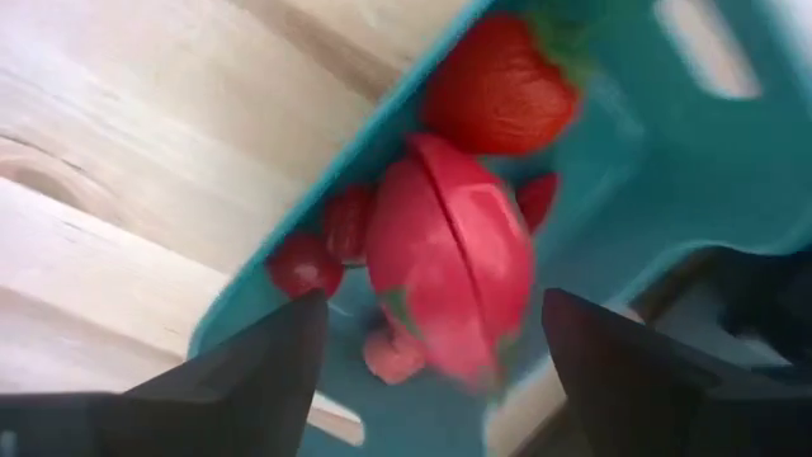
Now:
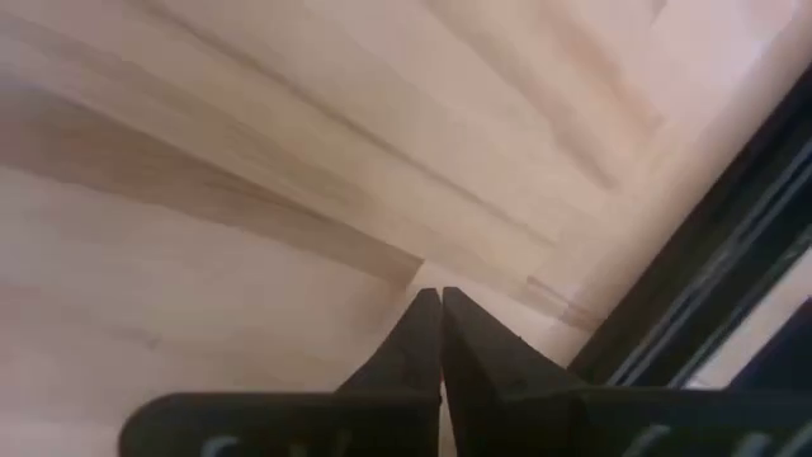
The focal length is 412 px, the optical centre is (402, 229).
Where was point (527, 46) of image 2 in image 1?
out of view
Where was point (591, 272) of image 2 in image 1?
out of view
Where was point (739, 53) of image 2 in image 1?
out of view
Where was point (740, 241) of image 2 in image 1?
out of view
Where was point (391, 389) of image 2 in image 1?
on the gripper
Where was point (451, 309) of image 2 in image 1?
on the gripper
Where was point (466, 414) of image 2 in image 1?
on the gripper
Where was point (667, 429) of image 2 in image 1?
on the gripper
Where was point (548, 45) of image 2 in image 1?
out of view
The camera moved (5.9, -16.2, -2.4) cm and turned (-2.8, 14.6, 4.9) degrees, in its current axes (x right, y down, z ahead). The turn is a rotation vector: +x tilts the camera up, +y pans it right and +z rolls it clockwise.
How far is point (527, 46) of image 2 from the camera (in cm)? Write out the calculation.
In image 1: out of view, so can't triangulate
Estimated depth ≈ 12.5 cm
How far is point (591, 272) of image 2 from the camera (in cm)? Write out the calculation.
In image 1: out of view, so can't triangulate
Estimated depth ≈ 18.8 cm
